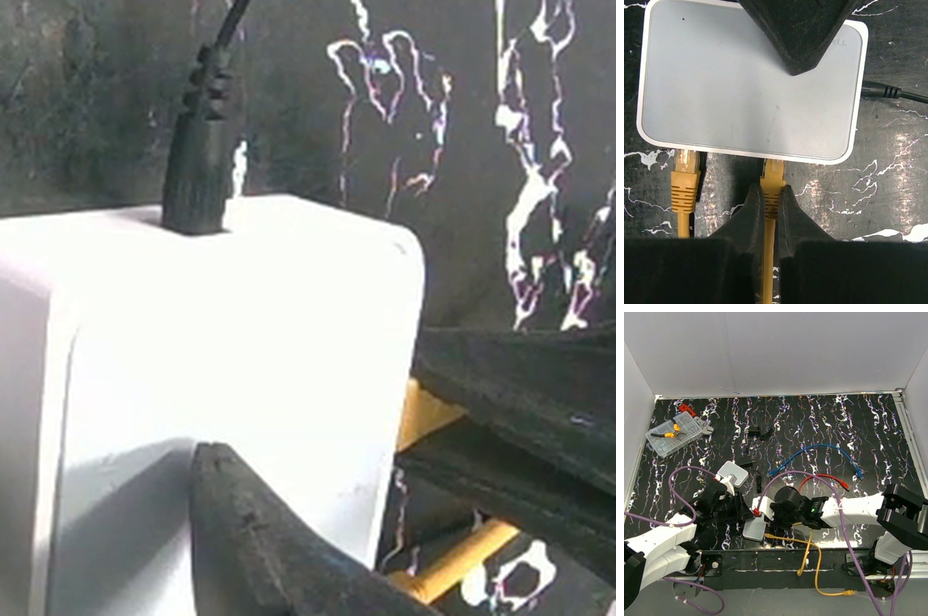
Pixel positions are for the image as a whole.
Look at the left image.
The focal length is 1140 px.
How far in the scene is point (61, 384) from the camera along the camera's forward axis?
127 mm

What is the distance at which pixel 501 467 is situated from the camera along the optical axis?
19.5 cm

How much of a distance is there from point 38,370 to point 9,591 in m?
0.029

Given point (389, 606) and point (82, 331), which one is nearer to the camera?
point (389, 606)

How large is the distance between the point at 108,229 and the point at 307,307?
0.028m

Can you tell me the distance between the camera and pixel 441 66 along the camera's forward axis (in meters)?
0.200

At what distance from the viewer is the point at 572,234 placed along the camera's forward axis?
0.252 meters

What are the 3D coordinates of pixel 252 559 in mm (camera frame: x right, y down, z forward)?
(-5, 22, 100)

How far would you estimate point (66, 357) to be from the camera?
0.414 feet

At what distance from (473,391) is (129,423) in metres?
0.075

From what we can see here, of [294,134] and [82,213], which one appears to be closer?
[82,213]

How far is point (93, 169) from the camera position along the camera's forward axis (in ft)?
0.491

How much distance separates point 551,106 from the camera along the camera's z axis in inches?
9.06

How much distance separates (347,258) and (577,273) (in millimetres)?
113

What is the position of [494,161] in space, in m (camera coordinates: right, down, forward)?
(0.033, -0.027, 0.222)

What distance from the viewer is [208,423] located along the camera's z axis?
0.145 meters

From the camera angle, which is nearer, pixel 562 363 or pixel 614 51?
pixel 562 363
